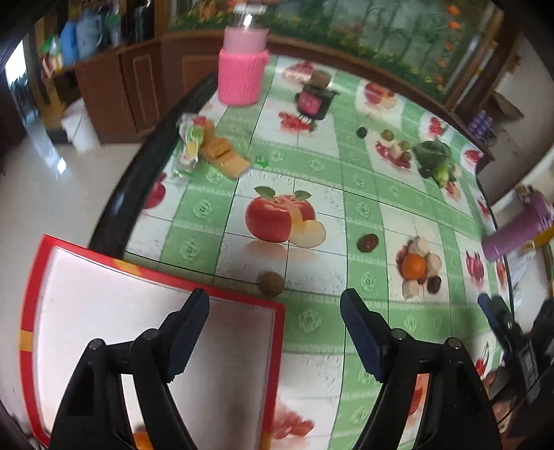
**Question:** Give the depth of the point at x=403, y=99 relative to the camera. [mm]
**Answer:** 378 millimeters

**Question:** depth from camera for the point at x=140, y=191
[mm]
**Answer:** 208 millimeters

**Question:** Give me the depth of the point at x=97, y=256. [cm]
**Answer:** 13.9 centimeters

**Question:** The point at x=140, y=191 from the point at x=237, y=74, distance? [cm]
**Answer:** 22.5 centimeters

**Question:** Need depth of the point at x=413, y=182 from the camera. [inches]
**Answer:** 12.7 inches

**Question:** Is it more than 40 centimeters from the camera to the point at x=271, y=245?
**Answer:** no

